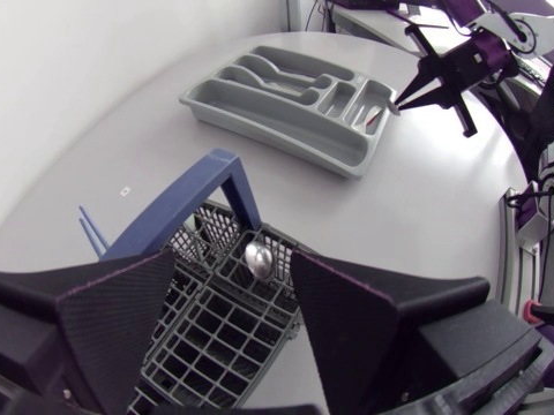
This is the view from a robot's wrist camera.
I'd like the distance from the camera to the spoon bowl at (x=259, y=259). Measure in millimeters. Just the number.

177

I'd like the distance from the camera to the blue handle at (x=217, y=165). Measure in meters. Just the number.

0.133

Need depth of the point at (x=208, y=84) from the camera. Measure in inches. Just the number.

18.5

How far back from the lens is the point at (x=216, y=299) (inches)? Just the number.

7.2

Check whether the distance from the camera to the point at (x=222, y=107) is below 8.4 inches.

No.

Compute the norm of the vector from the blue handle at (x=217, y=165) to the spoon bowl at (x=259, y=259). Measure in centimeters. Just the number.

7.5

